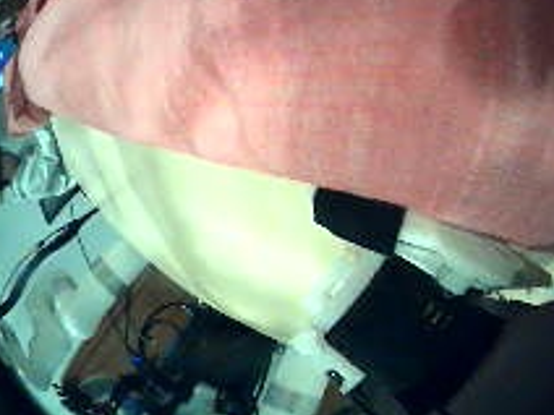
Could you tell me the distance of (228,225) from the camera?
10.8cm

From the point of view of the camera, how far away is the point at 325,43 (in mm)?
30

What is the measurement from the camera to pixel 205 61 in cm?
4.4

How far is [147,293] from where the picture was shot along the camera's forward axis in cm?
148.6

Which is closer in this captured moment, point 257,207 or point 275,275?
point 257,207

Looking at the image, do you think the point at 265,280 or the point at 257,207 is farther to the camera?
the point at 265,280

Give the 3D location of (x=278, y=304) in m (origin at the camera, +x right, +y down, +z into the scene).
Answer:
(0.000, 0.080, 0.160)

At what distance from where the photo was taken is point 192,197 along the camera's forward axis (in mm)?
107

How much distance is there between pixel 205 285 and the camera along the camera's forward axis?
0.237m

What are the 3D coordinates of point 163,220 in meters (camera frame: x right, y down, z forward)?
(-0.094, 0.014, 0.156)

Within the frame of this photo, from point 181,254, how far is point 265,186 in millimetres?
158

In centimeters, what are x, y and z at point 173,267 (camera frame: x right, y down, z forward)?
(-14.4, 8.8, 26.4)

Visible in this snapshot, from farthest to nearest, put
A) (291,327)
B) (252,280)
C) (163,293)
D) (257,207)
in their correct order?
(163,293)
(291,327)
(252,280)
(257,207)

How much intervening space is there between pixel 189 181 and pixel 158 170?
3.0 centimetres

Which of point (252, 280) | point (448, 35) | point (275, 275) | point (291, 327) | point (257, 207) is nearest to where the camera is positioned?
point (448, 35)

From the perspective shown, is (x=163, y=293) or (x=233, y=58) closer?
(x=233, y=58)

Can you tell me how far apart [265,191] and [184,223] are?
0.086m

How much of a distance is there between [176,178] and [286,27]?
9.5cm

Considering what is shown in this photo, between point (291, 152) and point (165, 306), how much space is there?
935 millimetres

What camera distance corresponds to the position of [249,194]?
0.082 meters

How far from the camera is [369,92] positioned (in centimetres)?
3.3

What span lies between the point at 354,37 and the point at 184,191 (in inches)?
4.25

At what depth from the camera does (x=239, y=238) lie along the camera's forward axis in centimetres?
11.1
